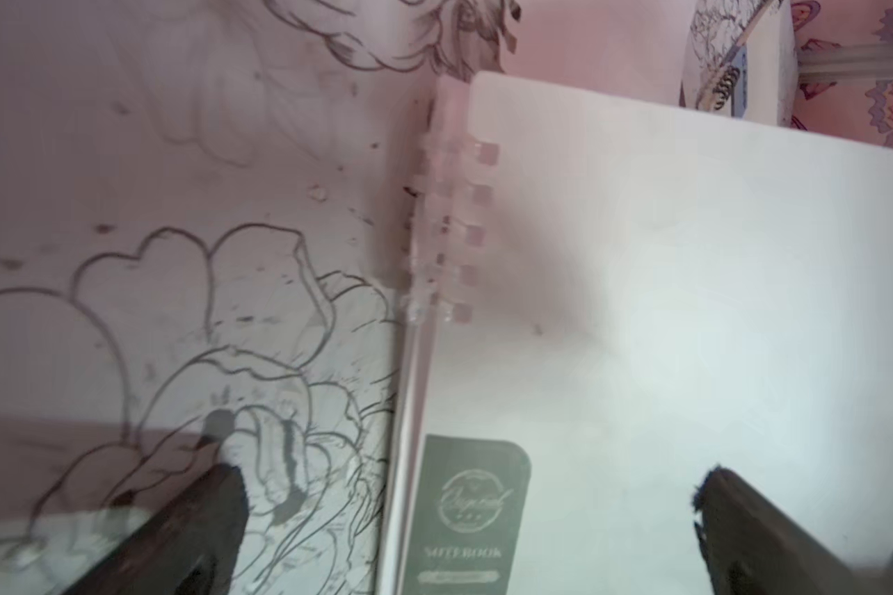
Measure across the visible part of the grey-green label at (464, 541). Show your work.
Real size ≈ 3.1 cm
Endpoints: (410, 533), (514, 550)
Size in the image = √((514 − 410)² + (550 − 533)²) = 105 px
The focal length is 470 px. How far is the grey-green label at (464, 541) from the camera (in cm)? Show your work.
Distance = focal length × real size / size in the image = 470 × 3.1 / 105 = 13.9 cm
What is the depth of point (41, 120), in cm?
6.8
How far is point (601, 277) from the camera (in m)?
0.12
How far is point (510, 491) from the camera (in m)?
0.13
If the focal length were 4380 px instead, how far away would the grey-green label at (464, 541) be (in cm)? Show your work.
Distance = focal length × real size / size in the image = 4380 × 3.1 / 105 = 129.3 cm
